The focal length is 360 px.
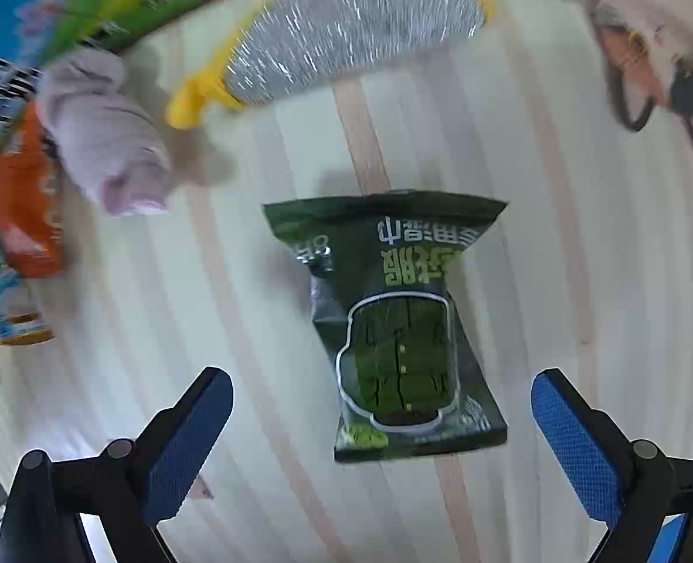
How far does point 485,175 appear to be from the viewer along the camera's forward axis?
14.9 centimetres

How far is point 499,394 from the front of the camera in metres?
0.166

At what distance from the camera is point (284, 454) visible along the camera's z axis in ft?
0.603

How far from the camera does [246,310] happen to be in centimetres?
17.1

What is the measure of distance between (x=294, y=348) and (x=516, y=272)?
11.1 centimetres

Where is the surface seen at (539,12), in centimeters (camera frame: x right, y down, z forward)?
(9.7, -14.1, 12.9)

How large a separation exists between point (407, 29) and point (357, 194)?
8.0 cm

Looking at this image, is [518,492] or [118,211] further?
[518,492]

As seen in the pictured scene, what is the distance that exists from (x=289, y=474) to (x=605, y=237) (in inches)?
8.43

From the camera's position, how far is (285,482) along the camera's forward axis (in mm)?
187

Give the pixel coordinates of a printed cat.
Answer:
[671, 44]

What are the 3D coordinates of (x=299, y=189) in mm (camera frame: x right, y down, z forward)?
(-21, -41, 158)

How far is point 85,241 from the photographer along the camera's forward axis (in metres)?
0.175

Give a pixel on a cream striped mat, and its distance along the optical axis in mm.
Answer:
(588, 233), 148 mm

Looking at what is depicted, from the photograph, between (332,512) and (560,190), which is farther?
(332,512)

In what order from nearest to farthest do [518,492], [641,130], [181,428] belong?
[181,428] < [641,130] < [518,492]

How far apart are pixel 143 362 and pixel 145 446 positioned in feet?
0.452

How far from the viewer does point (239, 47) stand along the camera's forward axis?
128 millimetres

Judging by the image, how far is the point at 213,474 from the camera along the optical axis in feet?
0.632
